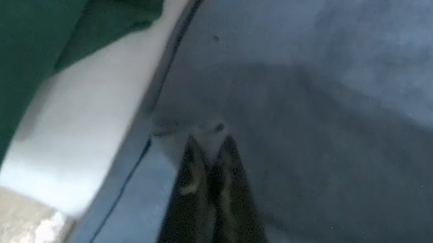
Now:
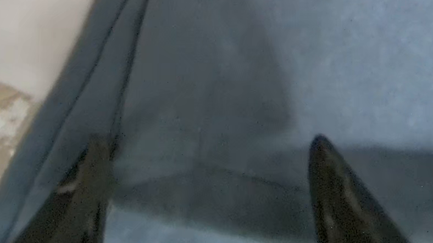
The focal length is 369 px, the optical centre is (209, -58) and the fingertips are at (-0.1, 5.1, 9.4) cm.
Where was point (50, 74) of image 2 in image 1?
[83, 202]
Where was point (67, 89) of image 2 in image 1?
[97, 212]
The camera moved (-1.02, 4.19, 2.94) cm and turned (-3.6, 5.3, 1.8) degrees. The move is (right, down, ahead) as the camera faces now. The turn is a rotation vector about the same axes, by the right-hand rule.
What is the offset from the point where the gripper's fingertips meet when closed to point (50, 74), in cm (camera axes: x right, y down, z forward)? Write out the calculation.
Same point in image 1: (83, 202)
Lens distortion: small, but non-square pixels can throw off triangulation
Depth by eye ≈ 8.6 cm
Right of the camera ≈ -3.7 cm
Down from the camera ≈ 2.9 cm
Offset = (right, down, depth) − fingertips = (-3.7, 2.9, 8.6) − (-0.1, 5.1, 9.4) = (-3.6, -2.2, -0.8) cm
Between the fingers? no
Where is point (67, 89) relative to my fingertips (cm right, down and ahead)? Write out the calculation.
Same point in image 1: (97, 212)
Lens distortion: small, but non-square pixels can throw off triangulation
Depth by eye ≈ 8.8 cm
Right of the camera ≈ -3.4 cm
Down from the camera ≈ 3.3 cm
Offset = (right, down, depth) − fingertips = (-3.4, 3.3, 8.8) − (-0.1, 5.1, 9.4) = (-3.3, -1.8, -0.6) cm
Between the fingers? no
